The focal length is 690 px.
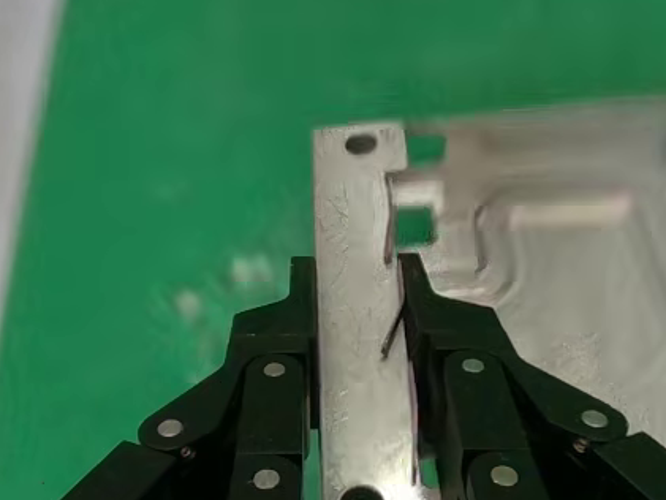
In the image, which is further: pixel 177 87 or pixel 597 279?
pixel 177 87

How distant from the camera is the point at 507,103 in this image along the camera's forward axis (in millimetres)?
249

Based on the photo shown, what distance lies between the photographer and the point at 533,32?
0.841 feet

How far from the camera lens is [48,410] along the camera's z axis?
25.5 centimetres

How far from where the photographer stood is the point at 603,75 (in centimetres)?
24.2

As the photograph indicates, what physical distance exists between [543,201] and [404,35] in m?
0.095

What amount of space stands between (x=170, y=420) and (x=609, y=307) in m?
0.144

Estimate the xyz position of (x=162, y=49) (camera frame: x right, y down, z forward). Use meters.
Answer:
(-0.076, -0.089, 0.305)

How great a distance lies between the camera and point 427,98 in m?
0.259

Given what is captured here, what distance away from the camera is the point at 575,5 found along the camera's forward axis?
0.255m

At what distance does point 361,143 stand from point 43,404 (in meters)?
0.166

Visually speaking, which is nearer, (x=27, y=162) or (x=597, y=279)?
(x=597, y=279)

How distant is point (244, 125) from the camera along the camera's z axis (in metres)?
0.278

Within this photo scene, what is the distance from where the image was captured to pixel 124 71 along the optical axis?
306mm

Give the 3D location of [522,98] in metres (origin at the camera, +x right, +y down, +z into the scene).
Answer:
(0.067, -0.054, 0.248)

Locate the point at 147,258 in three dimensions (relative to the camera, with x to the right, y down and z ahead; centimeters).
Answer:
(-7.3, 0.3, 26.8)

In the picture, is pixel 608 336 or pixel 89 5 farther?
pixel 89 5

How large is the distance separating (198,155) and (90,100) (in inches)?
2.64

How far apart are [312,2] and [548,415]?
0.749 feet

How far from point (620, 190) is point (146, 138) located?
0.186m

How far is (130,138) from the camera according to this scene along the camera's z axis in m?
0.292
